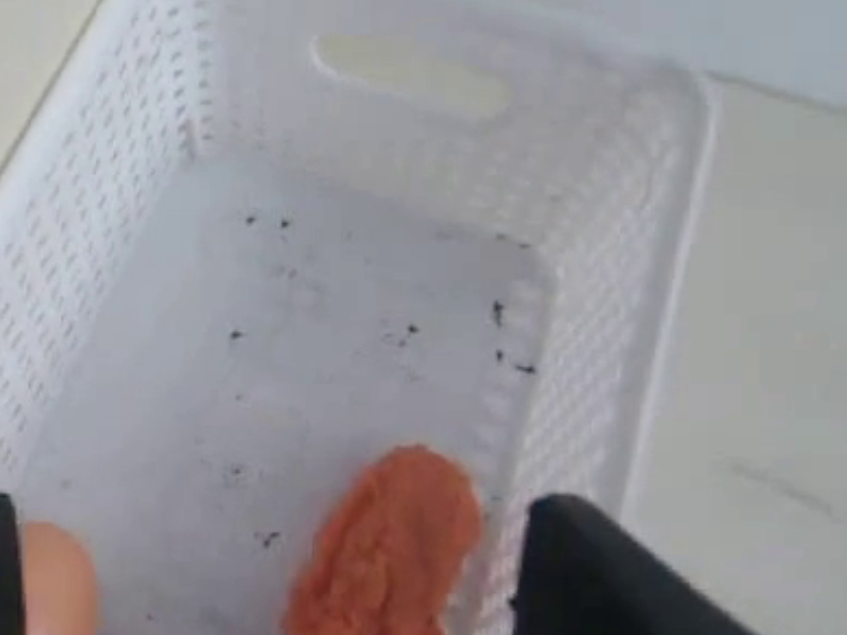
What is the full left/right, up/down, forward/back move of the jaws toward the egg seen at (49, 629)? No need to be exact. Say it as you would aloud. two inches left, three inches down and four inches forward
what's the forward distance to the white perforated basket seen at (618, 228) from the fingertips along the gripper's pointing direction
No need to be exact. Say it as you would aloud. six inches
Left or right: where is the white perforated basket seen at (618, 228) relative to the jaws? right
